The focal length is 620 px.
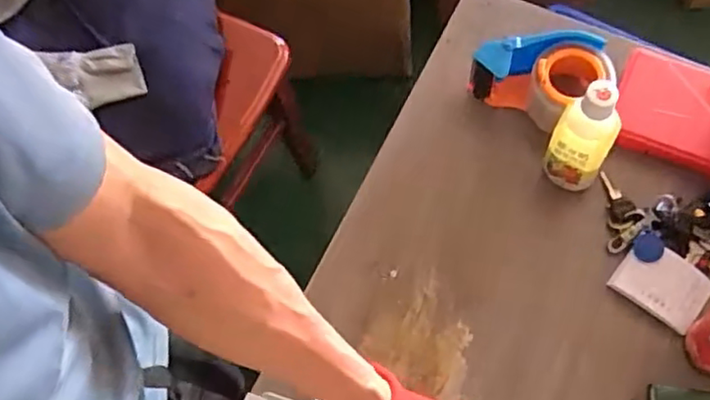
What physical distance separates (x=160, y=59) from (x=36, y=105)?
0.819m

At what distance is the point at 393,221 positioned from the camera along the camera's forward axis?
2.261ft

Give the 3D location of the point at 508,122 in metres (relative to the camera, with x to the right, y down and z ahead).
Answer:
(0.185, -0.091, 0.738)

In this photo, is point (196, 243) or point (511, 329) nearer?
point (196, 243)

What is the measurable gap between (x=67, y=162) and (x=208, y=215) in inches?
3.95

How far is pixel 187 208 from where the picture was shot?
384mm

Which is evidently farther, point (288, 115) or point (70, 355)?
point (288, 115)

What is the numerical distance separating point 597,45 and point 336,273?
1.238ft

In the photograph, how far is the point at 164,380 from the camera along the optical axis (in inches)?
19.32

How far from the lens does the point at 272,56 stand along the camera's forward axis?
1105 mm

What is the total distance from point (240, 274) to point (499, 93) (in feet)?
1.370

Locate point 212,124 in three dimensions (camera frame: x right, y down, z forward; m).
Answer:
(-0.229, -0.120, 1.081)

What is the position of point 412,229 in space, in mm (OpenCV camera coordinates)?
(65, 34, 685)

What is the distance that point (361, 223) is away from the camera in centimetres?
68.8

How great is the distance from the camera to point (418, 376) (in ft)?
2.045

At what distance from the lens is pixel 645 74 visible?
684 mm

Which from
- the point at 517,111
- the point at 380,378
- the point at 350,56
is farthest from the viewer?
the point at 350,56

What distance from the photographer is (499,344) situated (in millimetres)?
627

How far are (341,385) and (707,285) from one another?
40.8 cm

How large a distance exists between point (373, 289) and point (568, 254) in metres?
0.214

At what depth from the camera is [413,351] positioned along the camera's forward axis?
637 millimetres

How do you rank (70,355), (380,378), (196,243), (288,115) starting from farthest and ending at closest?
(288,115), (380,378), (196,243), (70,355)

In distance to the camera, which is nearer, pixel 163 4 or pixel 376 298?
pixel 376 298
